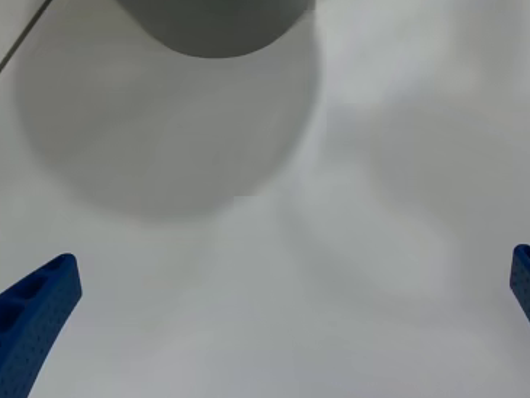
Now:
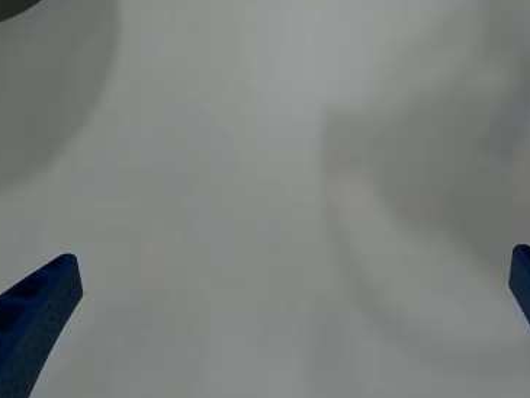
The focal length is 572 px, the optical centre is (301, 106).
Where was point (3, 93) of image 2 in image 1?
[189, 129]
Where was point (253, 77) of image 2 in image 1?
[417, 210]
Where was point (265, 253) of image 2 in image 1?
[379, 370]
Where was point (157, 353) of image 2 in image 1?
out of view
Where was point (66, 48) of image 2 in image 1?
[258, 110]
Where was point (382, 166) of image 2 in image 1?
[500, 333]
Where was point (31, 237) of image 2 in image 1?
[179, 275]
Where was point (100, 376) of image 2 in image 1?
out of view
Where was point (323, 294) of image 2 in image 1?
out of view
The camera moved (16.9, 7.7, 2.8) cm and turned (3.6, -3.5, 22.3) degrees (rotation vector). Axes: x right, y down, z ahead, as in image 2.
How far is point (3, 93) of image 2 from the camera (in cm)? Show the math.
In image 1: (189, 129)
Lens distortion: small
Corrected for the turn = (189, 129) rotated by (-3.6, 3.5, -22.3) degrees = (247, 198)
Shift in x = 247 - 3 = 244 px
Pixels from centre = 247 - 301 = -54 px
Depth = (focal length * move right - pixels from centre * move ahead) / shift = (572 * 16.9 - (-54) * 2.8) / 244 = (9666.8 - (-151.2)) / 244 = 9818 / 244 = 40.2 cm
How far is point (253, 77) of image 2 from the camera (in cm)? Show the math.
In image 1: (417, 210)
Lens distortion: small
Corrected for the turn = (417, 210) rotated by (-3.6, 3.5, -22.3) degrees = (493, 188)
Shift in x = 493 - 253 = 240 px
Pixels from centre = 493 - 301 = 192 px
Depth = (focal length * move right - pixels from centre * move ahead) / shift = (572 * 16.9 - 192 * 2.8) / 240 = (9666.8 - 537.6) / 240 = 9129.2 / 240 = 38.0 cm
